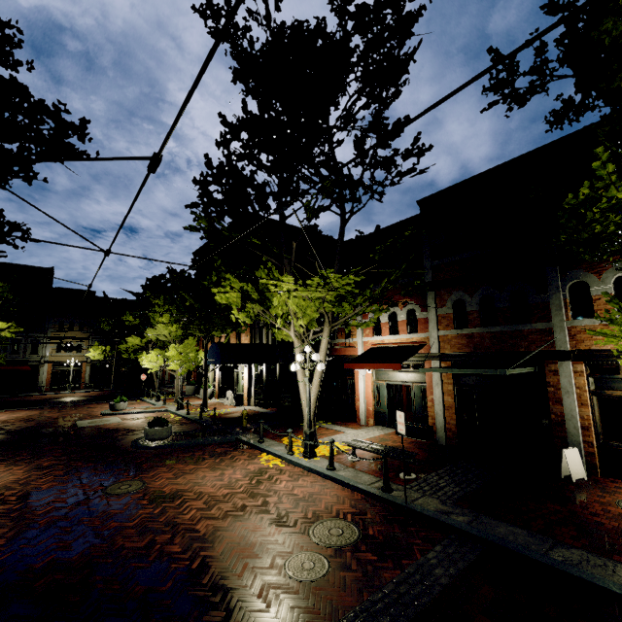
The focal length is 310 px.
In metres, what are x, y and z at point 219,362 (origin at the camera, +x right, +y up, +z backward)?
(-5.09, -2.83, -17.25)

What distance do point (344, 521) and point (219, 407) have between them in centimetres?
1652

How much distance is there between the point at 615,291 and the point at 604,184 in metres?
5.99

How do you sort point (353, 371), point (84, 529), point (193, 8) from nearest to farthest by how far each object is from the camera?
point (84, 529) < point (193, 8) < point (353, 371)

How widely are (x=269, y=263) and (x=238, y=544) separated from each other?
7.69 meters

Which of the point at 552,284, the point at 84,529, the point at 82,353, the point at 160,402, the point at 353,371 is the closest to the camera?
the point at 84,529

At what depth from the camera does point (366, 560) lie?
209 inches

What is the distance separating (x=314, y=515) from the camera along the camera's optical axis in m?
6.83

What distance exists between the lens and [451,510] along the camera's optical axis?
21.8 ft

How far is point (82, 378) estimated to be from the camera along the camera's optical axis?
38.0 m

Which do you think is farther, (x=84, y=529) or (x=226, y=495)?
(x=226, y=495)

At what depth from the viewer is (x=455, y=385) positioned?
1177cm

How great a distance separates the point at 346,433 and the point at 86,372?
126ft

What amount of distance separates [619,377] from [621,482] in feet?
8.78

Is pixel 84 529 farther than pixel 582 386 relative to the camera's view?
No

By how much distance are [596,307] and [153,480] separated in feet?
44.3

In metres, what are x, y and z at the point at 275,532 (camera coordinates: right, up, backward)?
(-0.71, -4.41, -6.20)

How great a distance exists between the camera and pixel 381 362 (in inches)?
495

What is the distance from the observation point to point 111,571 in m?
5.11

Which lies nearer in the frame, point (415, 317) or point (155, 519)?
point (155, 519)

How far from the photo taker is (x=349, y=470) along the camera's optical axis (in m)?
9.07

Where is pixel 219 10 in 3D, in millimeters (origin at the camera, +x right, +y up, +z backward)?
(-3424, 11213, -11594)

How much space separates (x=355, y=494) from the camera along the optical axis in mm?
7852
